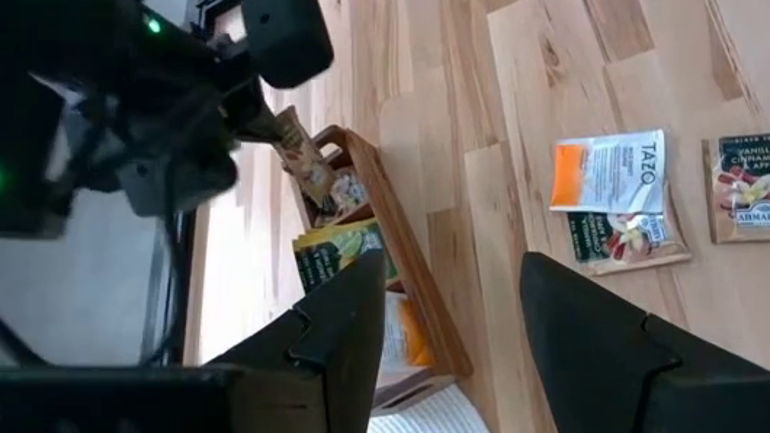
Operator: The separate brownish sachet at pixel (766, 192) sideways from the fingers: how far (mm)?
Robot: right by 222
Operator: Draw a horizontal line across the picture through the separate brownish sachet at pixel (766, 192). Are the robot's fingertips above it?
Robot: no
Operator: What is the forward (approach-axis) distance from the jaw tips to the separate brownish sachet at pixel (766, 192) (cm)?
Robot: 19.8
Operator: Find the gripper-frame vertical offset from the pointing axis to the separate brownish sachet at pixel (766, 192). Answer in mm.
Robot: down by 50
